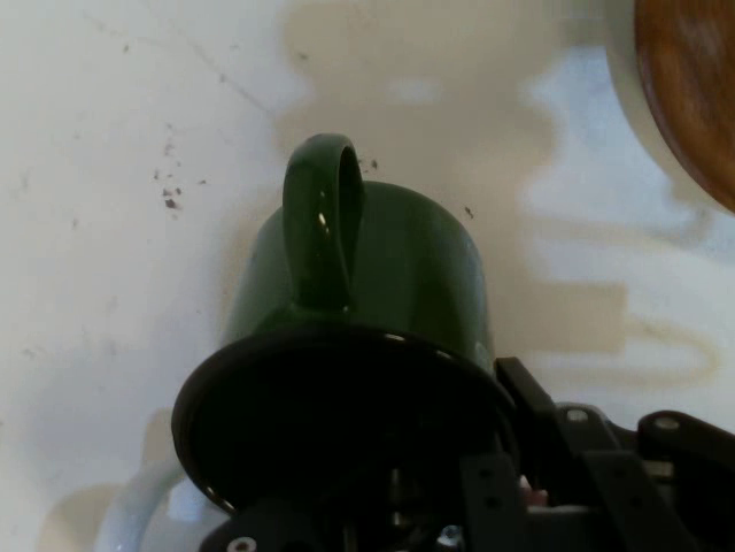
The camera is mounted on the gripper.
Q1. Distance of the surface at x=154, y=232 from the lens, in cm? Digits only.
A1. 29.0

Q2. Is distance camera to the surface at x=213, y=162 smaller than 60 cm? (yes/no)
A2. Yes.

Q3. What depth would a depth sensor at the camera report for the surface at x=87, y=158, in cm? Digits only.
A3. 28.7

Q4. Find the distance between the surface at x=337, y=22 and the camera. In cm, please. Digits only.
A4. 25.5

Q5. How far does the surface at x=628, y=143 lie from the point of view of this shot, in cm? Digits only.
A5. 24.6

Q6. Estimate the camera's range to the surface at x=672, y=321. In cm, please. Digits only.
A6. 25.7

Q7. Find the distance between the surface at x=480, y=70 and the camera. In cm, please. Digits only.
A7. 25.0

